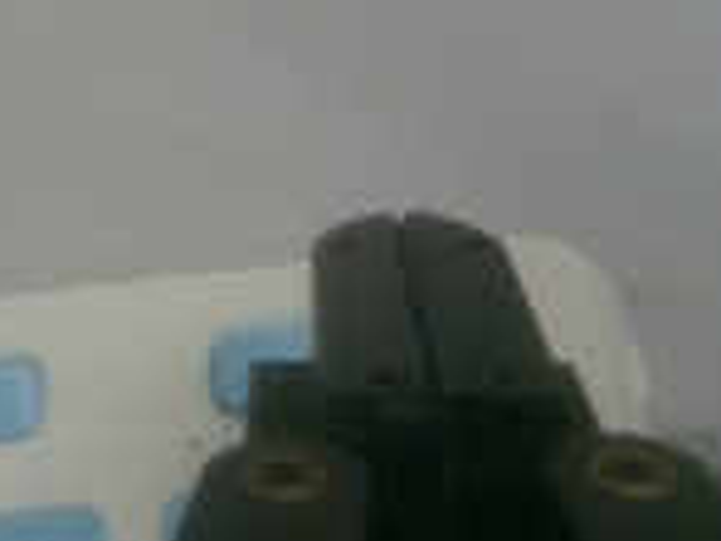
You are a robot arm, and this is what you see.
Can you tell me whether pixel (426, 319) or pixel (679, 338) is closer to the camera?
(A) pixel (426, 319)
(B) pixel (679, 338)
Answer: (A) pixel (426, 319)
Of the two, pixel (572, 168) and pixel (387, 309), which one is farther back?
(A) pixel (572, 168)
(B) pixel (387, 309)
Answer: (A) pixel (572, 168)
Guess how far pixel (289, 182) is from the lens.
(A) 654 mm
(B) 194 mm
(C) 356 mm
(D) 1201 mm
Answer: (B) 194 mm
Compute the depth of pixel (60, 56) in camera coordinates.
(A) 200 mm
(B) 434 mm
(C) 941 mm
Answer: (A) 200 mm
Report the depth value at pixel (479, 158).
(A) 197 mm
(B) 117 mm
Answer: (A) 197 mm
